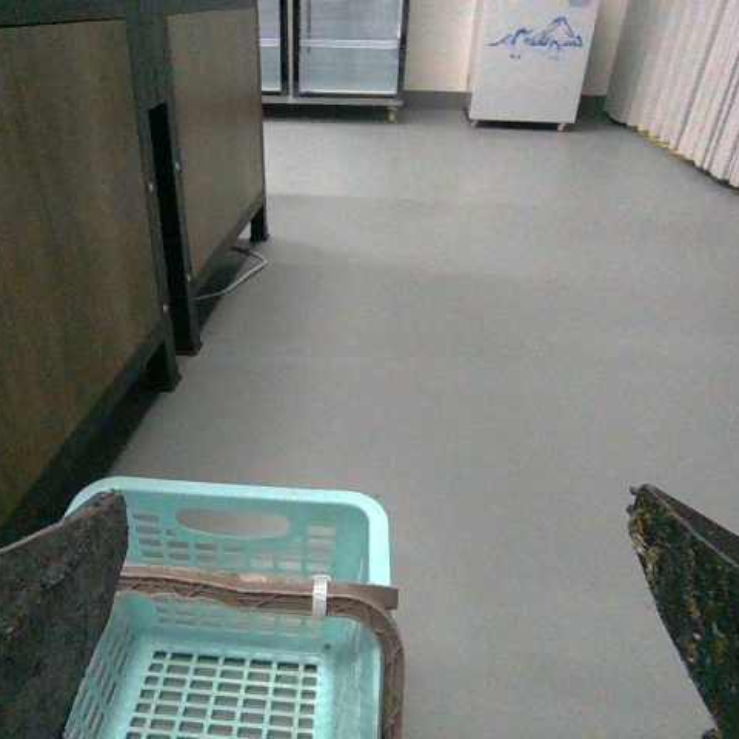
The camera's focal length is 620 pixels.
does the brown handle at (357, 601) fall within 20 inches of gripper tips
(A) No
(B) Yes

B

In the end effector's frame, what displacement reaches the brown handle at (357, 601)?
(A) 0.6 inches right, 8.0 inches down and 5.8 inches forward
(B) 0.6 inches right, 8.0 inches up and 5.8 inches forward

A

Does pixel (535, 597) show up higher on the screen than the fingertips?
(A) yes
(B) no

B

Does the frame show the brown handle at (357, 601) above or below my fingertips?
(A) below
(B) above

A

